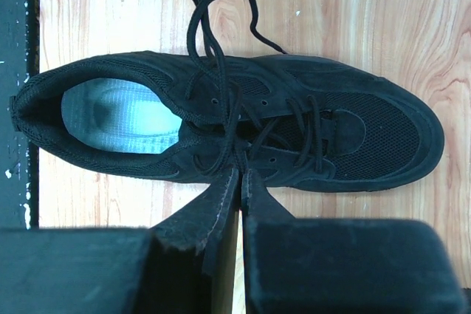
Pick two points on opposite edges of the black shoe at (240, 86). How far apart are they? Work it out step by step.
Real size: about 22.8 cm
Edges: (61, 66), (427, 107)
Apparent size = sqrt((427 - 61)^2 + (107 - 66)^2) = 368 px
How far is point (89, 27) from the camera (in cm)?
28.6
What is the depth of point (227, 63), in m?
0.206
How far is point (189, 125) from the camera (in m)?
0.170
